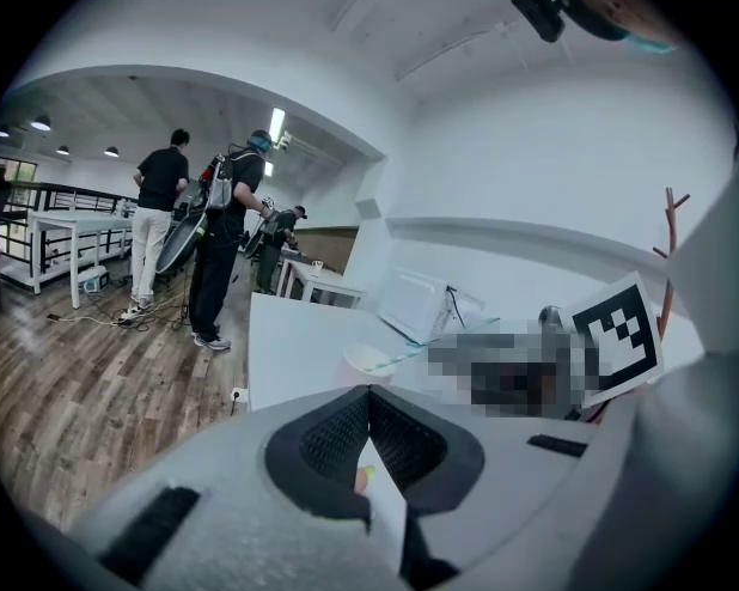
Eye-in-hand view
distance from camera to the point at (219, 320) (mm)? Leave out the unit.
1492
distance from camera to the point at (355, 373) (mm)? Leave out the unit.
224
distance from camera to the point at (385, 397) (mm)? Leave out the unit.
91
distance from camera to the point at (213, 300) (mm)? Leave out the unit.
1031
